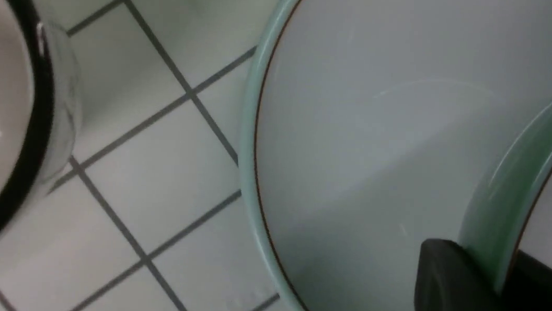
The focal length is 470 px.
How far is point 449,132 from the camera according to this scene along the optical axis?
17.5cm

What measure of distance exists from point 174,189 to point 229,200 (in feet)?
0.07

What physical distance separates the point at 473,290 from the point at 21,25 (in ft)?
0.33

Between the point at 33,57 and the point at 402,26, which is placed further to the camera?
the point at 402,26

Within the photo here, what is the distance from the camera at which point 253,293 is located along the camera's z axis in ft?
0.57

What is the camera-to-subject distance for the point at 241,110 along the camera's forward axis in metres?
0.17

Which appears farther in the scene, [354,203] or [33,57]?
[354,203]

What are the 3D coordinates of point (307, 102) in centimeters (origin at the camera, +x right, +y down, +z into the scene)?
(1.1, -1.8, 16.2)

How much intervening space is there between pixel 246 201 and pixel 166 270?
42 mm

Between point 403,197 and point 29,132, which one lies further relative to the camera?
point 403,197

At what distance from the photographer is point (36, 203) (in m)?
0.16

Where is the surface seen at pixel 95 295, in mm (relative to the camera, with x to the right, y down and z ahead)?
(-63, 49, 166)

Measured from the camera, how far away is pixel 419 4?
0.17 m

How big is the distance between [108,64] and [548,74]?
16.4 cm

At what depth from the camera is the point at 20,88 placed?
6.21 inches

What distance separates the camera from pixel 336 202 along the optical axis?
0.545 ft

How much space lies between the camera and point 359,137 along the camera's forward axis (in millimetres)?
168

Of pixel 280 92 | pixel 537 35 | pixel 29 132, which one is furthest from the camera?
pixel 537 35

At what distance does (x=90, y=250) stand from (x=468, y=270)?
0.407 ft

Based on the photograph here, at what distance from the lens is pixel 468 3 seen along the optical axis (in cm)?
17.6

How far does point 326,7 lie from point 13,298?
0.14m

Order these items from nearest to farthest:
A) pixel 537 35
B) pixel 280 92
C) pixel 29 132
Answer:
pixel 29 132
pixel 280 92
pixel 537 35

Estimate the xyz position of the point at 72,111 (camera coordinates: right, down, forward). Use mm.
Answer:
(-67, -15, 157)
